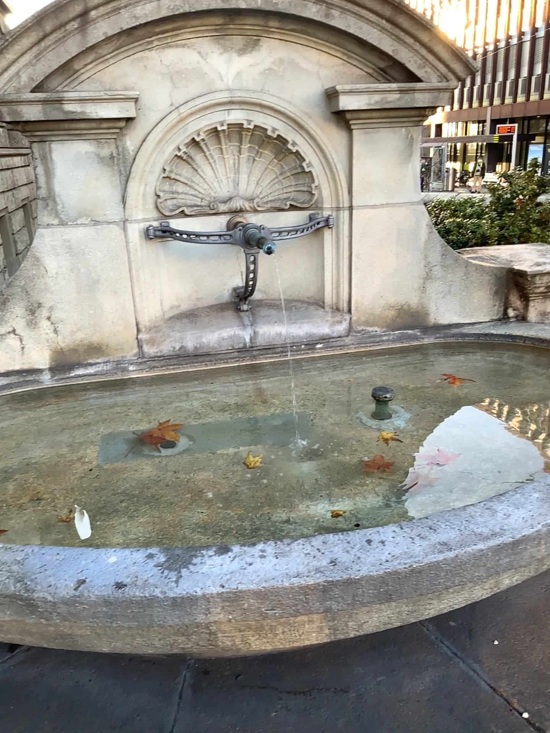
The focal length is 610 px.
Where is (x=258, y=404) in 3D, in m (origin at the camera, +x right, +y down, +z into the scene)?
(-0.07, 0.20, 2.66)

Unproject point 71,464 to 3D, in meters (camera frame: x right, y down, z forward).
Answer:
(-0.83, 0.43, 2.51)

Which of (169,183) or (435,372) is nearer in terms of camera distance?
(169,183)

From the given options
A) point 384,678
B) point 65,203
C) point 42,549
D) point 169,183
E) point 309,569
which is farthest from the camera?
point 169,183

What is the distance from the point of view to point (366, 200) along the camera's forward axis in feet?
8.20

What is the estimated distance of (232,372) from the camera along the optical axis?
264 cm

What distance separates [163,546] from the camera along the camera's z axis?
134 centimetres

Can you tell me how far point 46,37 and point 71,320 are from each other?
989 millimetres

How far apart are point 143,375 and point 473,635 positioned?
1.57 meters

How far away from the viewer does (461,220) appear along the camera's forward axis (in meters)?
3.89

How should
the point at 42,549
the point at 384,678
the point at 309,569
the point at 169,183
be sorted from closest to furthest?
the point at 309,569, the point at 42,549, the point at 384,678, the point at 169,183

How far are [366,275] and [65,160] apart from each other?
127 cm

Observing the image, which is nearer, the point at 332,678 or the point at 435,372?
the point at 332,678

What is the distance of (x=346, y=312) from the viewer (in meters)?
2.66

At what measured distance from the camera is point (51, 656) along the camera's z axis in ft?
6.69

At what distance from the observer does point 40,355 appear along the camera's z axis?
7.88 ft

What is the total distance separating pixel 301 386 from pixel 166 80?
53.0 inches

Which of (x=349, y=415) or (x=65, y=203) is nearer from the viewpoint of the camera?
(x=65, y=203)

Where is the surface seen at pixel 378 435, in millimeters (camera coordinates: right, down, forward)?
(337, 248, 1962)

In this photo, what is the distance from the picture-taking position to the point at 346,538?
4.38ft

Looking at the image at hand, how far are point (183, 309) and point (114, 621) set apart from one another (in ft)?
4.92

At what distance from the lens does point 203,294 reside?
8.51ft

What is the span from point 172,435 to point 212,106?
1.34 metres
